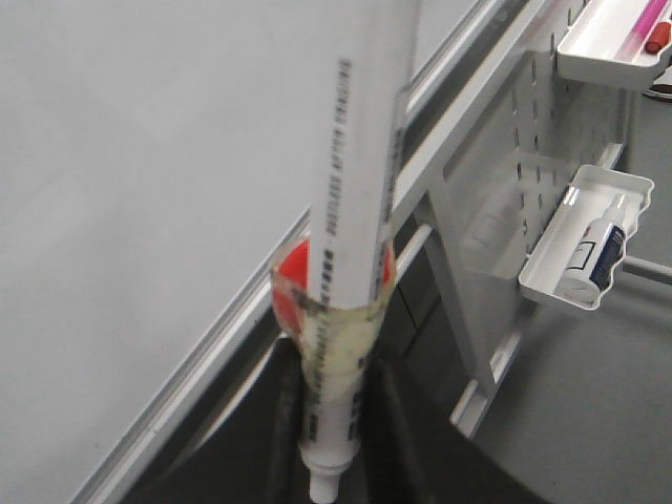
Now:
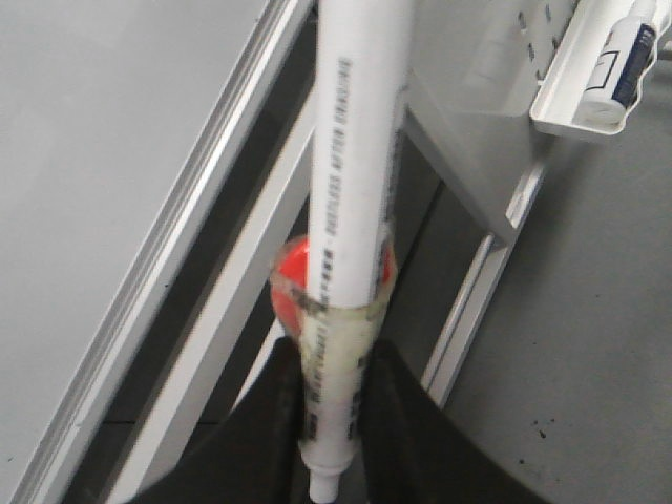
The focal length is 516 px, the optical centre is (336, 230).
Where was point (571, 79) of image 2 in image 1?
[554, 258]
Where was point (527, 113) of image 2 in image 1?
[516, 278]
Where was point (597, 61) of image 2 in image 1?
[577, 247]
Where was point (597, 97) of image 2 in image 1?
[577, 275]
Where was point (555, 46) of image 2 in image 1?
[542, 229]
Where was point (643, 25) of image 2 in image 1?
[615, 227]
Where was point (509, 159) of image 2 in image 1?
[498, 314]
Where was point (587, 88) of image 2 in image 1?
[567, 267]
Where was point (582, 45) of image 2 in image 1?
[563, 233]
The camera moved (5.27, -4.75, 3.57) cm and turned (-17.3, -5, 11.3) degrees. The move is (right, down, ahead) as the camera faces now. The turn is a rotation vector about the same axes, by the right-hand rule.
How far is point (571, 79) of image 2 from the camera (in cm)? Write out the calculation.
In image 1: (554, 258)
Lens distortion: small
Corrected for the turn = (554, 258) rotated by (17.3, 5, -11.3) degrees = (606, 45)
Shift in x = 606 - 571 = 35 px
Pixels from centre = 606 - 336 = 270 px
Depth = (focal length · move right - pixels from centre · move ahead) / shift = (516 · 5.27 - 270 · 3.57) / 35 = (2719.32 - 963.9) / 35 = 1755.42 / 35 = 50.2 cm
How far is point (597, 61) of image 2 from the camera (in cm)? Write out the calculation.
In image 1: (577, 247)
Lens distortion: small
Corrected for the turn = (577, 247) rotated by (17.3, 5, -11.3) degrees = (631, 27)
Shift in x = 631 - 597 = 34 px
Pixels from centre = 631 - 336 = 295 px
Depth = (focal length · move right - pixels from centre · move ahead) / shift = (516 · 5.27 - 295 · 3.57) / 34 = (2719.32 - 1053.15) / 34 = 1666.17 / 34 = 49.0 cm
